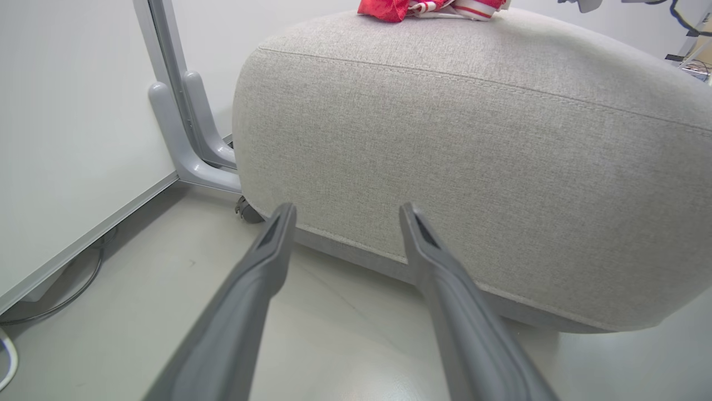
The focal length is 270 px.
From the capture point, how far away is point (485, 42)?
25.6 centimetres

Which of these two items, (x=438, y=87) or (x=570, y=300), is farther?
(x=570, y=300)

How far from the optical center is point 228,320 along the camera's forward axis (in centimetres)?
6.3

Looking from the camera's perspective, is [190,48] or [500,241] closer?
[500,241]

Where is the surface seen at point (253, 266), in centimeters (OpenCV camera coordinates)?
(-2.9, 2.1, 7.7)

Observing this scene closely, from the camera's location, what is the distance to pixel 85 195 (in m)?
0.371

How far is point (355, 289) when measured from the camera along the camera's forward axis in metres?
0.434

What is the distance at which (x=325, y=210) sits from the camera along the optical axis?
0.333 metres

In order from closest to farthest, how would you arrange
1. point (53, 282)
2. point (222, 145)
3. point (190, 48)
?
point (53, 282) → point (190, 48) → point (222, 145)

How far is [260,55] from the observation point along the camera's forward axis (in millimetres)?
302

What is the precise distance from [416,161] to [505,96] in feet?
0.296

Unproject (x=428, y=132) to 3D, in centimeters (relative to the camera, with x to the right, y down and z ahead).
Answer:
(6.6, -5.4, 24.3)

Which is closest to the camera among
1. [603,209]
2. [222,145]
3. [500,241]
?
[603,209]

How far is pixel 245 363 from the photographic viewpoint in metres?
0.063

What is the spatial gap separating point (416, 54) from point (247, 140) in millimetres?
216

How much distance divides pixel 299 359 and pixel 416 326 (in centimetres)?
16.9

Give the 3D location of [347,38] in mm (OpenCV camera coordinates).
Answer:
(-7, -159, 278)

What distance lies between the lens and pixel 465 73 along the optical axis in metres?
0.233

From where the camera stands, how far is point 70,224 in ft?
1.182

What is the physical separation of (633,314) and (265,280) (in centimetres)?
36.9

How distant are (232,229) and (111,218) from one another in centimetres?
18.4

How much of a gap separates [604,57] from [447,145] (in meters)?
0.171

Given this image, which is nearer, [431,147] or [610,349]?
[431,147]
